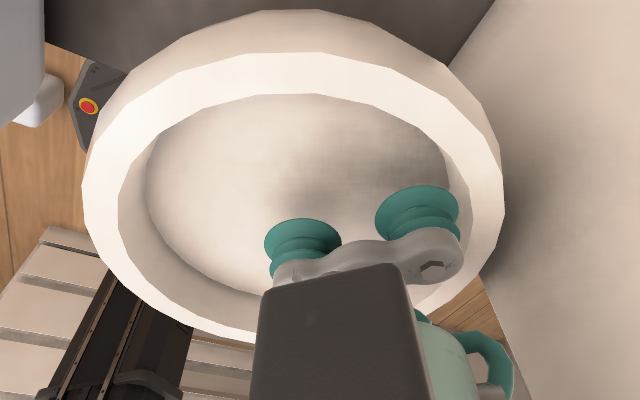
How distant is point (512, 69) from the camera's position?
0.666 ft

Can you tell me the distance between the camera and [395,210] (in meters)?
0.136

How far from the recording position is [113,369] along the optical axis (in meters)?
0.598

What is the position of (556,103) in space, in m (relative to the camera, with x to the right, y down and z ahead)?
(0.110, -0.045, 0.168)

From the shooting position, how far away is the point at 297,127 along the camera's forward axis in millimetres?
141

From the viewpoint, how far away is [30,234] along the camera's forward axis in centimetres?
165.8

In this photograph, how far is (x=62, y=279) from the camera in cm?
148.0

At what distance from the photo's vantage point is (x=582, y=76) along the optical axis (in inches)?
6.30

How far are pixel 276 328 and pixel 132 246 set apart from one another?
0.368ft

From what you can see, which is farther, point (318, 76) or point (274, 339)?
point (318, 76)

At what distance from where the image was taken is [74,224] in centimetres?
162.2

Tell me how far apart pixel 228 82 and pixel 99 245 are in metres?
0.095

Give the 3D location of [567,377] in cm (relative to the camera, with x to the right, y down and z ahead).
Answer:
(8.7, 6.2, 12.7)

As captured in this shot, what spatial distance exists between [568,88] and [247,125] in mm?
145

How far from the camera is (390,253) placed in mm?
124

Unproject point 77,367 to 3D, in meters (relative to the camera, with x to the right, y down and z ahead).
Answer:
(-0.425, 0.293, 0.632)

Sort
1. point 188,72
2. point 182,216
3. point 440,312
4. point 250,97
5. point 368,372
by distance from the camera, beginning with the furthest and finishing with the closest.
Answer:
1. point 440,312
2. point 182,216
3. point 250,97
4. point 188,72
5. point 368,372

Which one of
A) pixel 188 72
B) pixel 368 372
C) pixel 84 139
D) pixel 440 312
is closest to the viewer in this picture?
pixel 368 372

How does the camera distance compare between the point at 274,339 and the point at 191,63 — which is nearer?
the point at 274,339

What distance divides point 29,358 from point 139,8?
151.3 cm

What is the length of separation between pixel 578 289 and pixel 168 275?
177mm

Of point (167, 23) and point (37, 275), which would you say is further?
point (37, 275)
